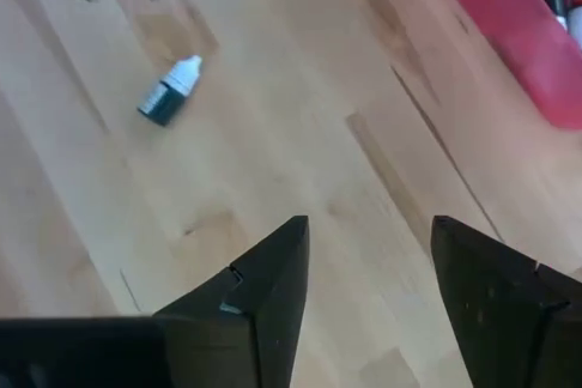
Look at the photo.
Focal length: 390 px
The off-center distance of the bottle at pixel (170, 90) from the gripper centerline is 11 cm left.
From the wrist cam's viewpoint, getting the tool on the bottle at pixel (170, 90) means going up.
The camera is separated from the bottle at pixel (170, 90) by 23 cm.
